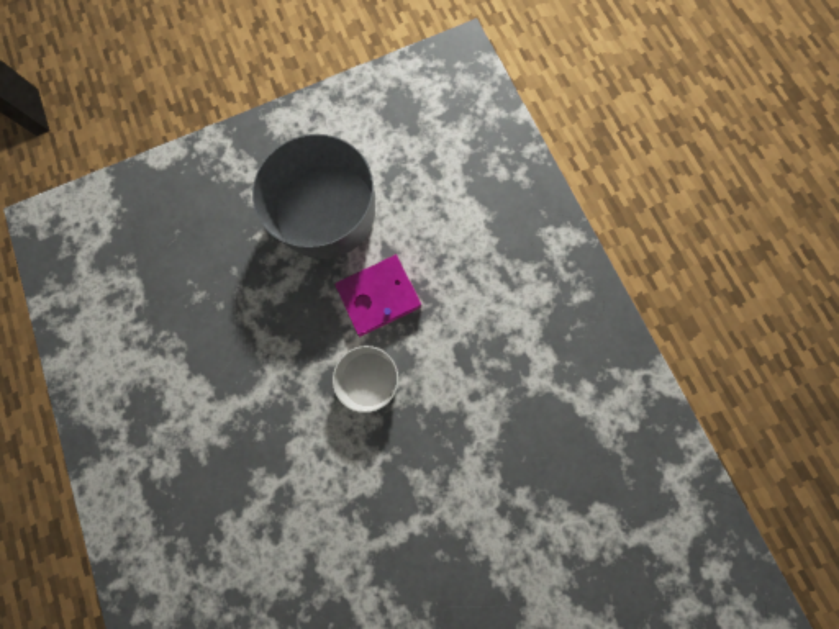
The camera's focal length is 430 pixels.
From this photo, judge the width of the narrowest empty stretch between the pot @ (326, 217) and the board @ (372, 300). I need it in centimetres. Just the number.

3.3

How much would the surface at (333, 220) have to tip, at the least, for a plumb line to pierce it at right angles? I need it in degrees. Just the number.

0

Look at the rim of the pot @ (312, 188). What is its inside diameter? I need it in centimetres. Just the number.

14.2

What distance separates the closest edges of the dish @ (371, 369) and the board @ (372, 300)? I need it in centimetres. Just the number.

1.7

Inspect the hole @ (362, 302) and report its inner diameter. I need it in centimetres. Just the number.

2.2

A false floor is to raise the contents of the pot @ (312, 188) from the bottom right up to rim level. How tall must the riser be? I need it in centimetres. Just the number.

6.0

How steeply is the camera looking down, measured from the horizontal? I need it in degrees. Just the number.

79

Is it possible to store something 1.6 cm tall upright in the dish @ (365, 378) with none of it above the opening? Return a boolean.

true

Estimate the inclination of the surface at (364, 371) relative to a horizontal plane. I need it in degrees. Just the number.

0

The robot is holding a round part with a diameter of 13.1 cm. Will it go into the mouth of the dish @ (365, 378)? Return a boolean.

false

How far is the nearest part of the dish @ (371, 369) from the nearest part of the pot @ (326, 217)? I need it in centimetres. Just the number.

12.1

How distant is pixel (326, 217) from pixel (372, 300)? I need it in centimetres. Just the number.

13.4

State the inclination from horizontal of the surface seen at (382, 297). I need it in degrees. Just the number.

0

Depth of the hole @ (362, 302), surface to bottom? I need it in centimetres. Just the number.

0.7

